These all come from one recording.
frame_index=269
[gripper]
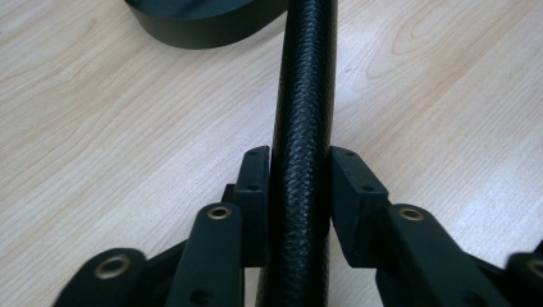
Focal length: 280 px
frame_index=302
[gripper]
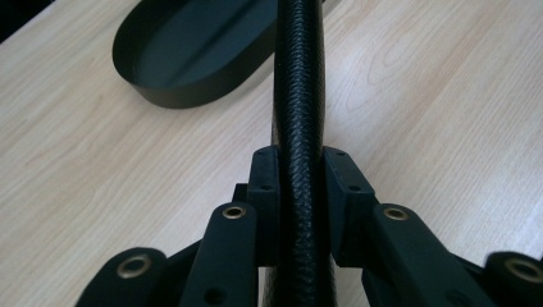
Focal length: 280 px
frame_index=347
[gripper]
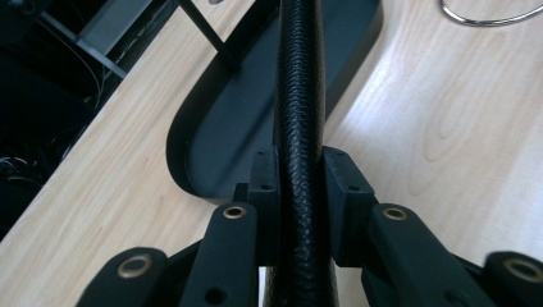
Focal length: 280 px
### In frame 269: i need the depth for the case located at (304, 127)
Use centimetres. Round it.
10 cm

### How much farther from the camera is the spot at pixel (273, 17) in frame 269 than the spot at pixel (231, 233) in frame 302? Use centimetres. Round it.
16 cm

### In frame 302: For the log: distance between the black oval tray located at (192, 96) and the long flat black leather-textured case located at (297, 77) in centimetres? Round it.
14 cm

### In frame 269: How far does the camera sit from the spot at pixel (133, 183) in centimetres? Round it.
19 cm

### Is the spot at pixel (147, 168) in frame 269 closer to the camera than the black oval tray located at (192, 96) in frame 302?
yep

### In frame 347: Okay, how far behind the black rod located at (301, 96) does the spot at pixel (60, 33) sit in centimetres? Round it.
118 cm

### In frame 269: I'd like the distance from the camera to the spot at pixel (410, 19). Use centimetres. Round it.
22 cm

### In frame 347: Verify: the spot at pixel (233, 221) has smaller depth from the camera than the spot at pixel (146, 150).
yep

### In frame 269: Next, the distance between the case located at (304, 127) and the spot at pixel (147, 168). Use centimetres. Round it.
14 cm

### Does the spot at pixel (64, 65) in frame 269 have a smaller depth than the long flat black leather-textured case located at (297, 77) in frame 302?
nope

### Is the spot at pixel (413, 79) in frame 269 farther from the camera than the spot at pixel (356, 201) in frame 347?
yep

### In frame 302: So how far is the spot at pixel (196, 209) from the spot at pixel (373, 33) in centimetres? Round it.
21 cm

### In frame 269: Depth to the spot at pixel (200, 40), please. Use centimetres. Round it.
22 cm

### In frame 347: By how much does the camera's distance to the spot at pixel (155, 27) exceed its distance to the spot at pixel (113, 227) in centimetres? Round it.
130 cm

